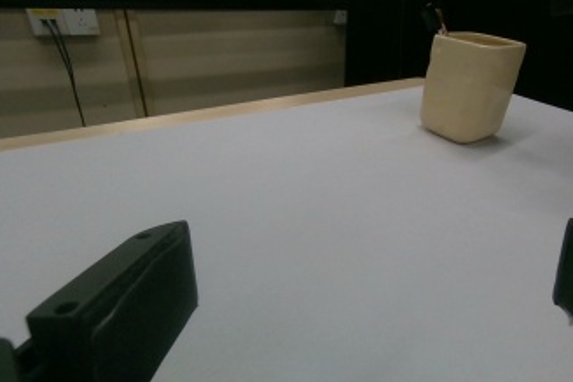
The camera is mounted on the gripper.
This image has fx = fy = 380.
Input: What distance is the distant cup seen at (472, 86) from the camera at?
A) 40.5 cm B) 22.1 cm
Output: A) 40.5 cm
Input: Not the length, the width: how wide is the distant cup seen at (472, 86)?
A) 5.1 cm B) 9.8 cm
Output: B) 9.8 cm
